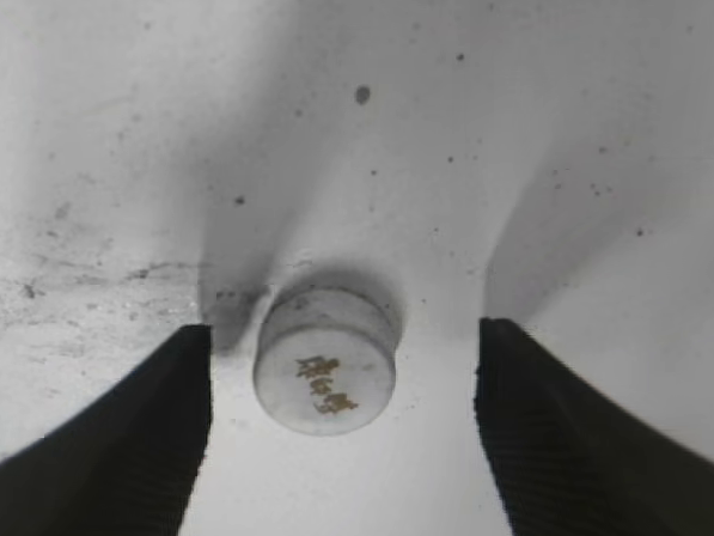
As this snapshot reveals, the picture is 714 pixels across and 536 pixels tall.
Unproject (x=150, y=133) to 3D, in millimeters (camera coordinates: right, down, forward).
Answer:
(-36, -24, 103)

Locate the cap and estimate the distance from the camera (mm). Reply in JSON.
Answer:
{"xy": [324, 361], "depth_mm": 114}

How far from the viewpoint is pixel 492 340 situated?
0.109 metres

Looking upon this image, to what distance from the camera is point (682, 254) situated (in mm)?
115

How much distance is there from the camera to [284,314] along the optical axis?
0.117 m

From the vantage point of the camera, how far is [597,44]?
3.76 inches

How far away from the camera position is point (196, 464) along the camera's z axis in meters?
0.110

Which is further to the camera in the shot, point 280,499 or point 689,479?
point 280,499

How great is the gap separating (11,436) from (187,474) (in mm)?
60

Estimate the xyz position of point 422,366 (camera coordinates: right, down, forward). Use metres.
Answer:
(0.014, 0.022, 0.129)

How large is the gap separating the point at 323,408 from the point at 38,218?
6.6 cm

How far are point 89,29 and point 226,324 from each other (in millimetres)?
61

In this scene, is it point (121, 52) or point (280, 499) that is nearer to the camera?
point (121, 52)

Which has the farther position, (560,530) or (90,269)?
(90,269)

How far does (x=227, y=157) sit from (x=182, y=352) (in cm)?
3.5

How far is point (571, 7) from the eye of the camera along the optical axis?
9.3cm

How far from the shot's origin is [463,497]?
15.0cm

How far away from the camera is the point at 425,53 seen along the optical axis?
9.6cm
